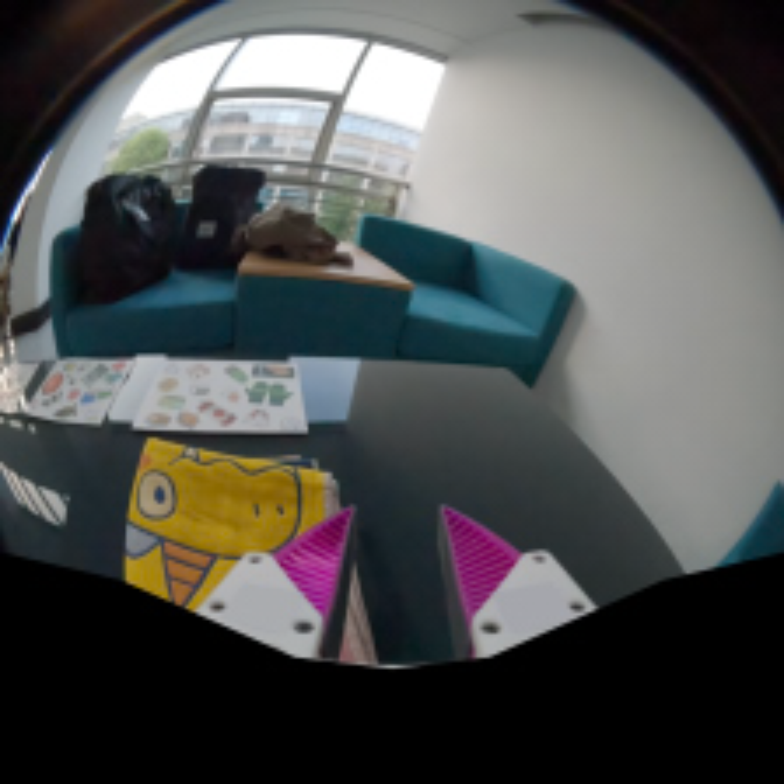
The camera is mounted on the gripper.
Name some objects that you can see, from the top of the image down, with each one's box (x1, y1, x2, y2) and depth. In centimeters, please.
black backpack: [175, 164, 266, 270], 80.9 cm
brown fabric bag: [238, 203, 354, 266], 69.6 cm
teal sofa: [357, 214, 574, 385], 128.1 cm
white sticker sheet: [133, 360, 308, 434], 33.4 cm
yellow cartoon cloth: [126, 438, 340, 609], 18.0 cm

